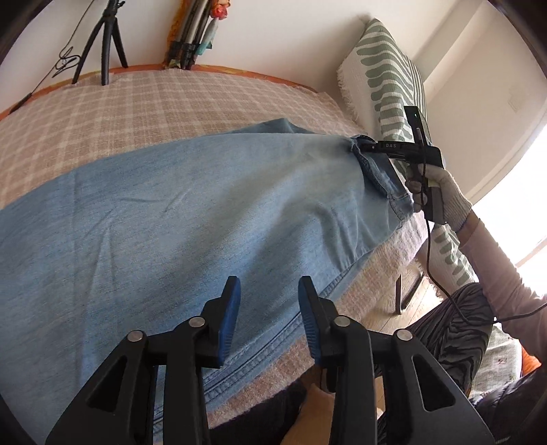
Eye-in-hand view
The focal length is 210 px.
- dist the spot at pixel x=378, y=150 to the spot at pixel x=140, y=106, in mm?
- 406mm.
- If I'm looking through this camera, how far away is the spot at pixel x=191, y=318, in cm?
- 7.8cm.
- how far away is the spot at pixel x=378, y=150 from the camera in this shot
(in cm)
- 32.7cm.
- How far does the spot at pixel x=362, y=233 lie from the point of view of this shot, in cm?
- 25.0cm.
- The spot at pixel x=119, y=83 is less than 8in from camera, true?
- No.
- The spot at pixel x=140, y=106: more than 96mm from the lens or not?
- Yes.
